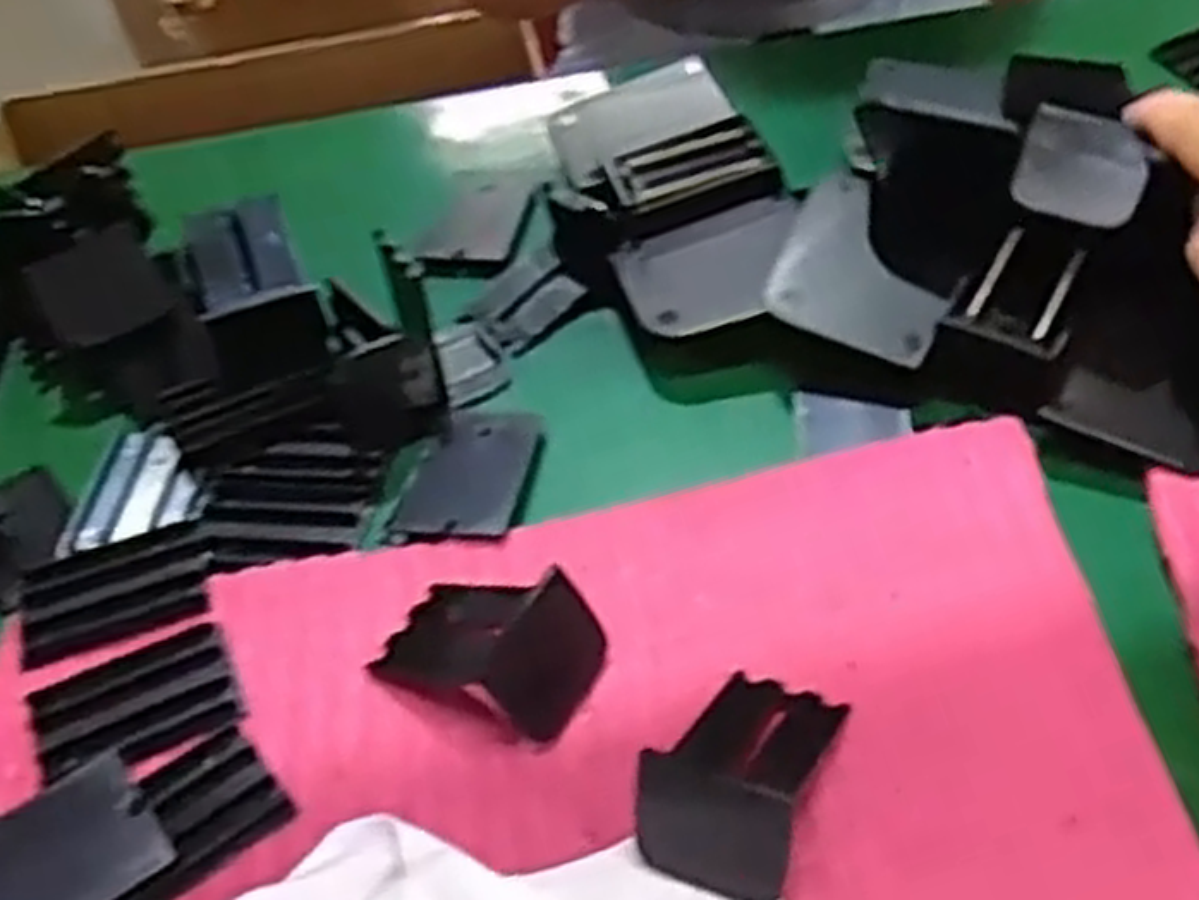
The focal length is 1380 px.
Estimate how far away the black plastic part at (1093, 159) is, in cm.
41.9
